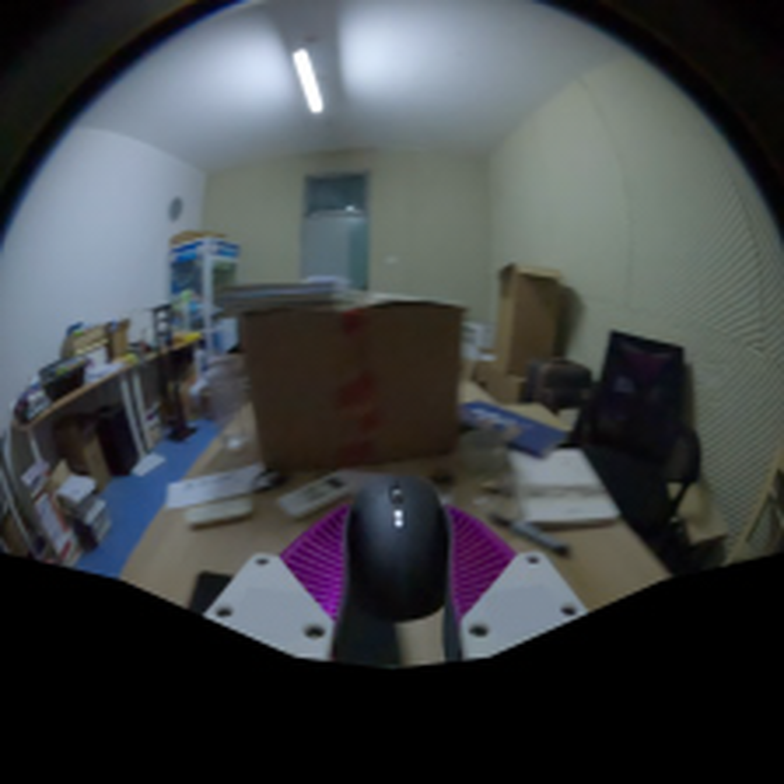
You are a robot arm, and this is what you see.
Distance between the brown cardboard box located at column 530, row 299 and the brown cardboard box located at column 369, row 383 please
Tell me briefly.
Straight line: 183.7 centimeters.

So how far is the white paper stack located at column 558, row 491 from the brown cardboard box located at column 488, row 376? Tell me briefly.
Looks like 213.4 centimeters.

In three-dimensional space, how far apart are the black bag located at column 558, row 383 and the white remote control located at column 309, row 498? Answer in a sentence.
I'd say 168.2 centimeters.

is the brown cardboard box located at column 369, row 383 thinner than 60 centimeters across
yes

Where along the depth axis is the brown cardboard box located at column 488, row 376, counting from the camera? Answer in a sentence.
The camera is 250.2 centimeters from the brown cardboard box located at column 488, row 376.

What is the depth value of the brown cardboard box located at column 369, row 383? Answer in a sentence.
The depth is 54.1 centimeters.

